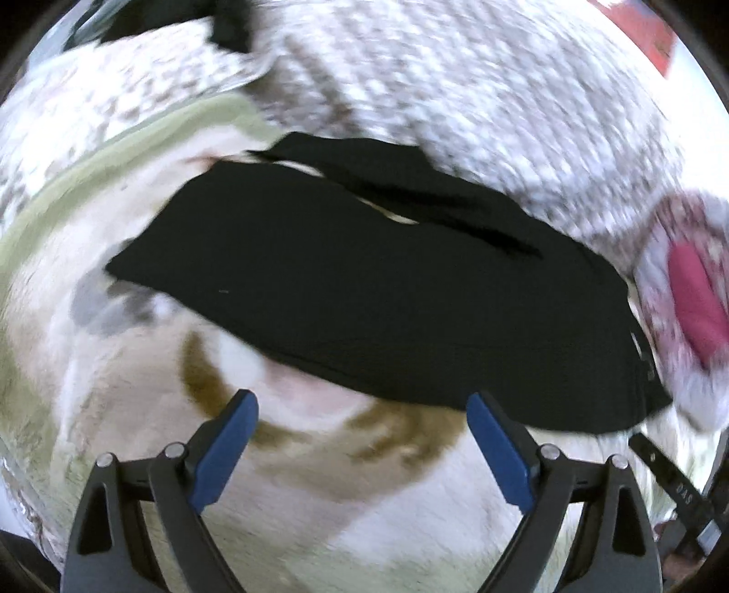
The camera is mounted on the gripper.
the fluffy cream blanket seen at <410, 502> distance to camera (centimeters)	11
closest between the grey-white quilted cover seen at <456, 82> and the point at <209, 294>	point at <209, 294>
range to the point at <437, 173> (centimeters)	32
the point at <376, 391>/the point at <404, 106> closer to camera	point at <376, 391>
